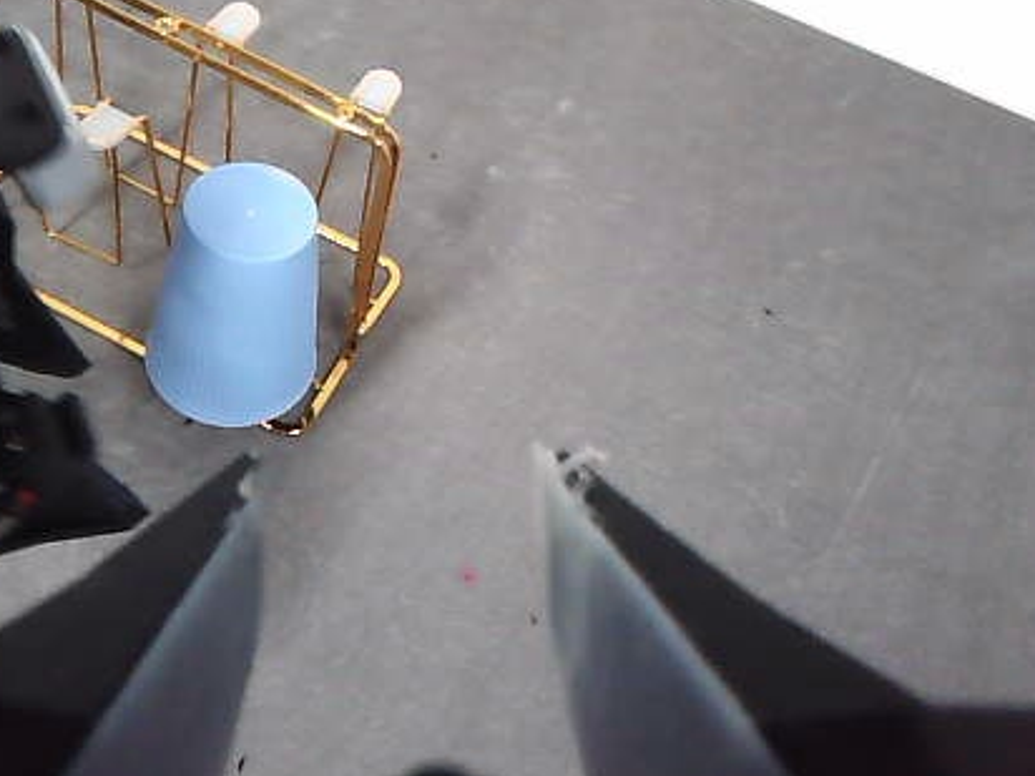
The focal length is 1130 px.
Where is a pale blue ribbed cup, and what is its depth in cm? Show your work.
Position in the image: (234, 317)
Endpoints: (161, 292), (314, 297)
Apparent size = √((314 − 161)² + (297 − 292)²) = 153 px
Real size ≈ 6.5 cm
Distance from the camera = focal length × real size / apparent size = 1130 × 6.5 / 153 = 48.0 cm
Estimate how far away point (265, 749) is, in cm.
48.3
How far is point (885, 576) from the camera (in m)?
0.585
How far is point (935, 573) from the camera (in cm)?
59.1
